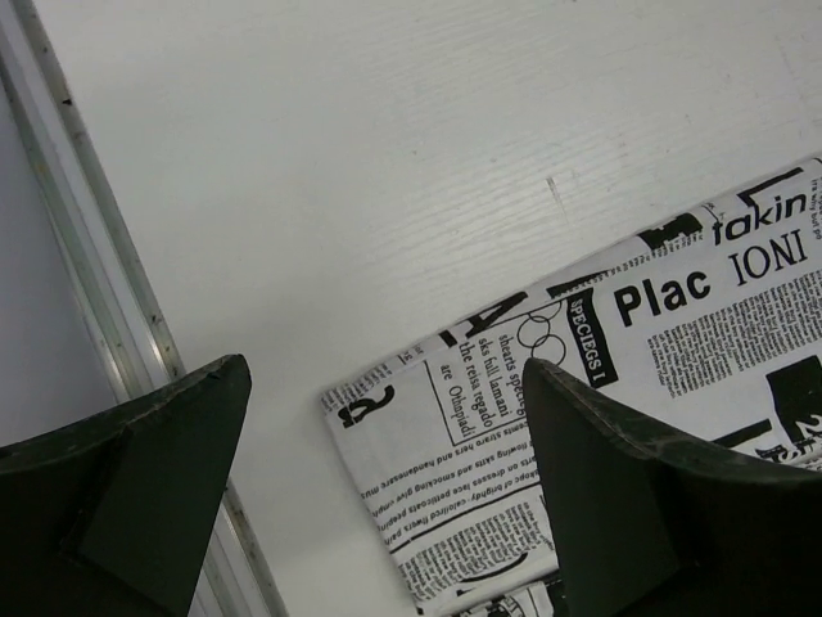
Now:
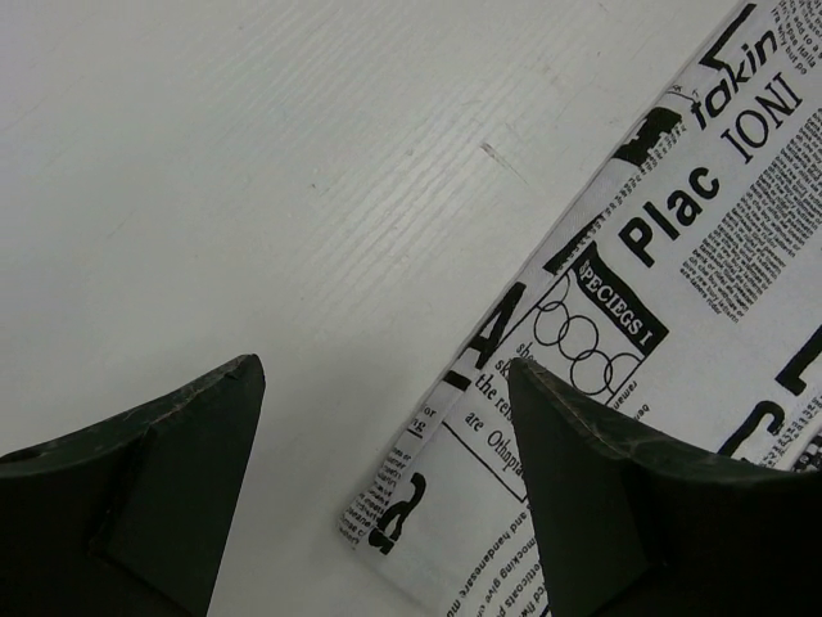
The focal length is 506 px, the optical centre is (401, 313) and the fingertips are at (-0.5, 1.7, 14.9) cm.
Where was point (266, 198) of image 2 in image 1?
[379, 146]
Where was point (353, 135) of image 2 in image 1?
[460, 130]
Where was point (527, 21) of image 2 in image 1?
[625, 103]
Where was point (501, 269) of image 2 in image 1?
[519, 273]
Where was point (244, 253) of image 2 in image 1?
[346, 177]
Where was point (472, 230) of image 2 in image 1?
[510, 237]
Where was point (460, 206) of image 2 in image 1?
[511, 214]
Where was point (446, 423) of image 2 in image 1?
[426, 363]
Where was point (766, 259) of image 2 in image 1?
[719, 362]
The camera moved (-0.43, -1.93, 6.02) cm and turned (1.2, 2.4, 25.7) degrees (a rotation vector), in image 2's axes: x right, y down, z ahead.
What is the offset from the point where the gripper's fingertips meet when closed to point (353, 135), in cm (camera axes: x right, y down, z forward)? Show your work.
Same point in image 1: (460, 130)
Lens distortion: small
With the camera's turn undone = (460, 130) rotated by (-1.2, -2.4, -25.7) degrees = (357, 139)
Parallax in x = 357 - 353 = 4 px, too small to triangulate
Depth by eye ≈ 20.3 cm
Right of the camera = (x - centre x) · depth / focal length = (353 - 401) · 20.3 / 506 = -1.9 cm
Down from the camera = (y - centre y) · depth / focal length = (135 - 313) · 20.3 / 506 = -7.1 cm
Offset = (right, down, depth) - fingertips = (-1.9, -7.1, 20.3) - (-0.5, 1.7, 14.9) = (-1.4, -8.8, 5.4) cm
Between the fingers? no
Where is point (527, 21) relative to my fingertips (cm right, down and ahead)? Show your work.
Same point in image 1: (625, 103)
Lens distortion: small
With the camera's turn undone = (625, 103) rotated by (-1.2, -2.4, -25.7) degrees = (491, 48)
Parallax in x = 491 - 527 = -36 px
Pixels from centre = 491 - 401 = 90 px
Depth = (focal length · move right - pixels from centre · move ahead) / parallax = (506 · (-0.43) - 90 · 6.02) / (-36) = (-217.58 - 541.8) / (-36) = -759.38 / (-36) = 21.1 cm
Right of the camera = (x - centre x) · depth / focal length = (527 - 401) · 21.1 / 506 = 5.3 cm
Down from the camera = (y - centre y) · depth / focal length = (21 - 313) · 21.1 / 506 = -12.2 cm
Offset = (right, down, depth) - fingertips = (5.3, -12.2, 21.1) - (-0.5, 1.7, 14.9) = (5.8, -13.9, 6.2) cm
Between the fingers? no
